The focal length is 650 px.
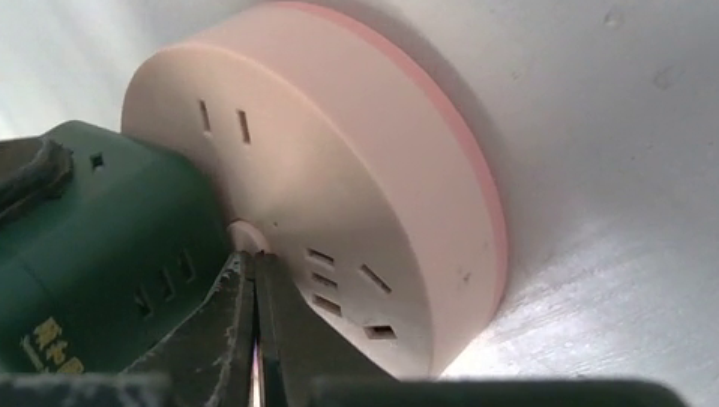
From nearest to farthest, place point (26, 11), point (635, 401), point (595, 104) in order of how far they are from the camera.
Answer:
point (635, 401)
point (595, 104)
point (26, 11)

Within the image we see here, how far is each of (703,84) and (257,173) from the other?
76 mm

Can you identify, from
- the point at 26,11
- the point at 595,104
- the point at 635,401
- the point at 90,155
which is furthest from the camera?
the point at 26,11

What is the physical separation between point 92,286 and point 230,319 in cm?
4.0

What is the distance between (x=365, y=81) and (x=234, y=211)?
42 mm

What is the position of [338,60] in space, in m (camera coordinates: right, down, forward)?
(-0.004, -0.027, 0.121)

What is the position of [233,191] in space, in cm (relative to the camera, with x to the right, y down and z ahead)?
(-2.7, -0.3, 13.7)

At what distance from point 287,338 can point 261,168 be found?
0.150 feet

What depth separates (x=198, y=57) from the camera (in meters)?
0.124

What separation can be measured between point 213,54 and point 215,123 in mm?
16

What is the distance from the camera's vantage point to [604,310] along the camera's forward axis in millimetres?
131

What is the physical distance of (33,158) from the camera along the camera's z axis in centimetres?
12.9

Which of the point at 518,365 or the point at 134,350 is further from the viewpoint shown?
the point at 518,365

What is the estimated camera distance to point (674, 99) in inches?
4.15

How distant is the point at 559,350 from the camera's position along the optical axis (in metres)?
0.143

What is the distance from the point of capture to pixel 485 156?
13.3 centimetres

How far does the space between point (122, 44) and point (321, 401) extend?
0.201 meters

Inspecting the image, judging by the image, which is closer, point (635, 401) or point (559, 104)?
point (635, 401)

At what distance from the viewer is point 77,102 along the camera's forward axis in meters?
0.252

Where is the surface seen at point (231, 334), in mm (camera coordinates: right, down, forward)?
(-19, 19, 92)

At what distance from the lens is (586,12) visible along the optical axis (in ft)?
0.354

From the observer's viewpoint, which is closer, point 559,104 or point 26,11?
point 559,104

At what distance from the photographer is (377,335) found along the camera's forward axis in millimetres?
133
